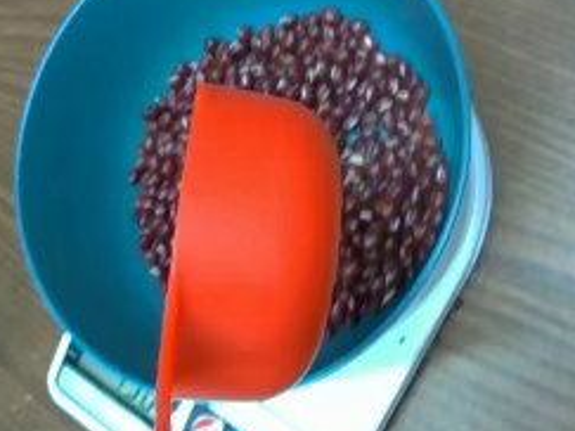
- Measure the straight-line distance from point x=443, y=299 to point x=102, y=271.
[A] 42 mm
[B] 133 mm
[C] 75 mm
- [B]
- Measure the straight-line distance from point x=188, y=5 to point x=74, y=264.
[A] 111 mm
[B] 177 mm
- [A]
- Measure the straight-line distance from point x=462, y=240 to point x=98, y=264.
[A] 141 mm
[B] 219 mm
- [A]
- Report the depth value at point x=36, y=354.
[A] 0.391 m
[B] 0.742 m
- [A]
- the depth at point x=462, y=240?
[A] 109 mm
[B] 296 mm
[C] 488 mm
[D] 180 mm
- [B]
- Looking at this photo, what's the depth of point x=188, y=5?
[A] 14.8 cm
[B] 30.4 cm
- [B]
